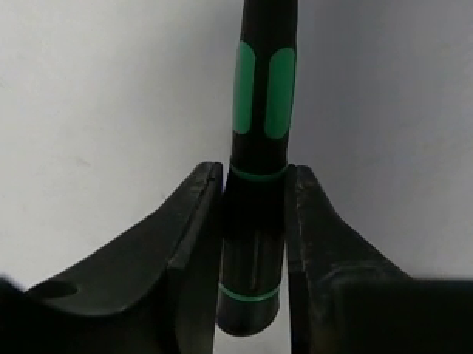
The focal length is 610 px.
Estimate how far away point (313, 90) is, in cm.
15.4
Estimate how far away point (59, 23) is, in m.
0.152
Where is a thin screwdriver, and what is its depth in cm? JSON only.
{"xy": [266, 50], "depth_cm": 12.0}
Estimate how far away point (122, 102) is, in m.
0.161
